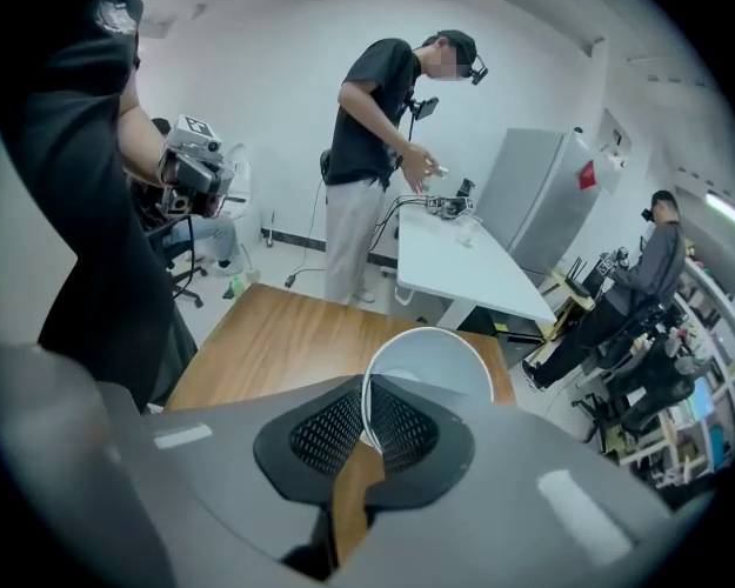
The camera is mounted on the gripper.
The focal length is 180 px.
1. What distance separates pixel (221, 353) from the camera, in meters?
0.247
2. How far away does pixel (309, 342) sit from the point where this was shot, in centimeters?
29.9
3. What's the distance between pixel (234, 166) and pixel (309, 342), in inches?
79.5
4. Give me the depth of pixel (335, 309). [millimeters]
363
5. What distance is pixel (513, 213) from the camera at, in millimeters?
803
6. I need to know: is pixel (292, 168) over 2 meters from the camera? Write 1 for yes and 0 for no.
0
